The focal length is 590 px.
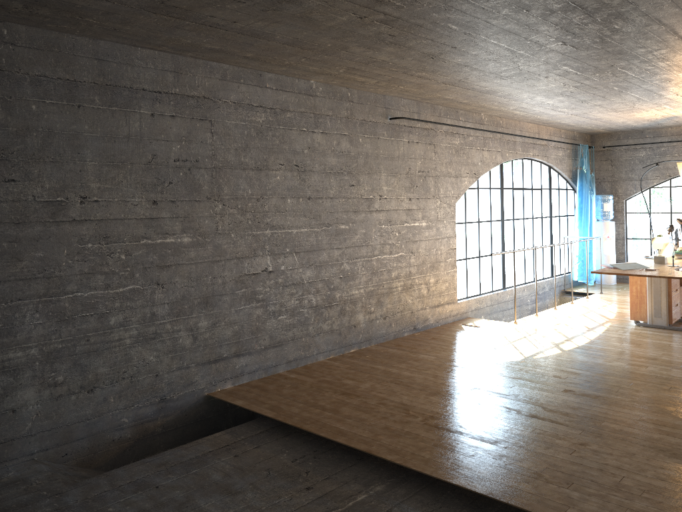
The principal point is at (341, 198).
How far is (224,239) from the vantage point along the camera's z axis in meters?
4.56

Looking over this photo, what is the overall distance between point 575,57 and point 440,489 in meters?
3.30

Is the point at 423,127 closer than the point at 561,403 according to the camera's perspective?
No

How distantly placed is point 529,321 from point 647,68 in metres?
3.14

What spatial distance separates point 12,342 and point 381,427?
7.48ft

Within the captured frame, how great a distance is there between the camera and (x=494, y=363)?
5.11m

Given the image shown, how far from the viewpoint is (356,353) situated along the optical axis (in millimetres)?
5513

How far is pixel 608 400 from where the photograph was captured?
162 inches

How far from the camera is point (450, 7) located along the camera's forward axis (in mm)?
3346

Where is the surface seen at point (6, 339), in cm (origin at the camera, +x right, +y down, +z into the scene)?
(-195, 82, 343)

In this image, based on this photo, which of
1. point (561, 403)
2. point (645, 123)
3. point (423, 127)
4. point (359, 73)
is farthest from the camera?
point (645, 123)

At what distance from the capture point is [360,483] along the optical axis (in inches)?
123

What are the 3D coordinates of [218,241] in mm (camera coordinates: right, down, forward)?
(-940, 329, 4521)

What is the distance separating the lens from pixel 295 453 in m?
3.51

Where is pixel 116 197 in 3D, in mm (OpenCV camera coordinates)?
(-1499, -8, 3931)

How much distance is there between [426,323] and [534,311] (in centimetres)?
268

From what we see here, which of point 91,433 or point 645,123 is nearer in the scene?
point 91,433

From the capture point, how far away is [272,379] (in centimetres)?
475

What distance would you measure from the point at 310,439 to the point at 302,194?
2139 millimetres

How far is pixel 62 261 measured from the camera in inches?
144

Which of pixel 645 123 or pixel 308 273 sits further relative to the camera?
pixel 645 123

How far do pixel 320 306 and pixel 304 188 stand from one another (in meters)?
1.07

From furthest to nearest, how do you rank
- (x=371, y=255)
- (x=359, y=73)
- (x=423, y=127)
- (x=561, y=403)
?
(x=423, y=127) → (x=371, y=255) → (x=359, y=73) → (x=561, y=403)
